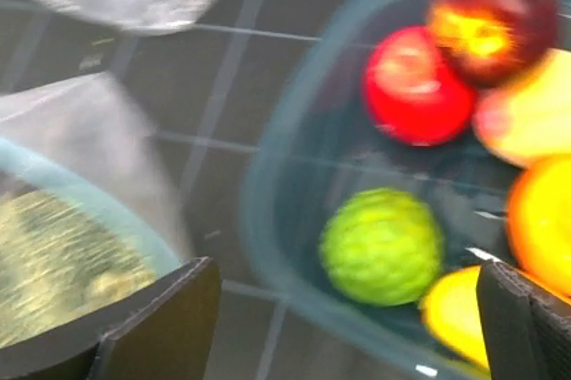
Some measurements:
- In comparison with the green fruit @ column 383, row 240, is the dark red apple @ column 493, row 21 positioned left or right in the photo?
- Right
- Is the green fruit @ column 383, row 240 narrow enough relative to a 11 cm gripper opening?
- Yes
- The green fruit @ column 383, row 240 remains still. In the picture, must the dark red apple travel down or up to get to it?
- Down
